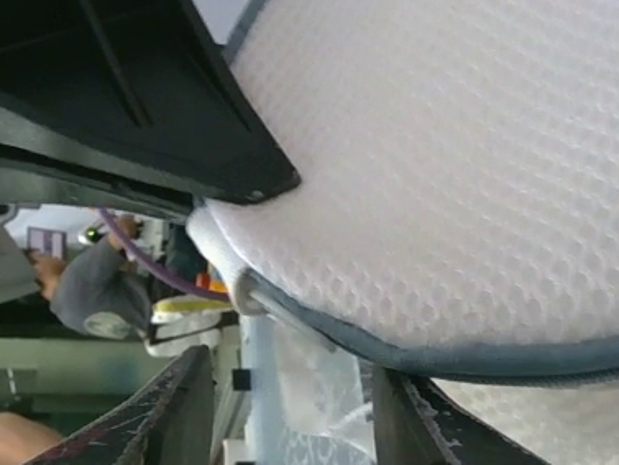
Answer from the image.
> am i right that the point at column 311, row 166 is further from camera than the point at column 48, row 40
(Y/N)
N.
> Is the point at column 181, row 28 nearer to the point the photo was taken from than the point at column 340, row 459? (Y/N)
Y.
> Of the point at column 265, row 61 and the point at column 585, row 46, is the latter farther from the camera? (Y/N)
N.
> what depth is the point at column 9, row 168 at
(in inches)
6.8 inches.
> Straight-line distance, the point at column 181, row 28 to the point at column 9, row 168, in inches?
2.1 inches.
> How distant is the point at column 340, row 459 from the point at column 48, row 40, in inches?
15.9 inches.
